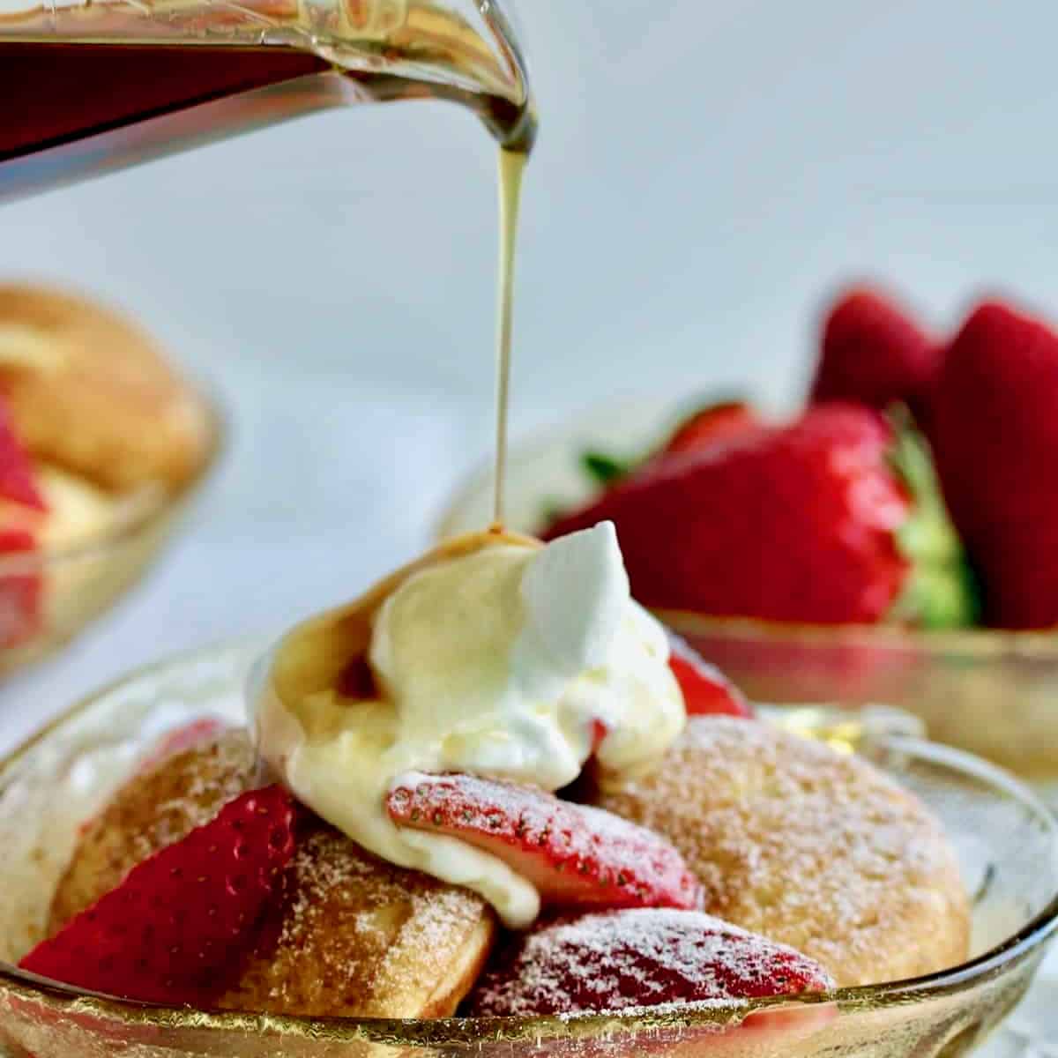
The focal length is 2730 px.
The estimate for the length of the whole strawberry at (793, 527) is 53mm.
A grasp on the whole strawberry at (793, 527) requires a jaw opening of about 28mm.
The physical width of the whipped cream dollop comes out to 35mm.
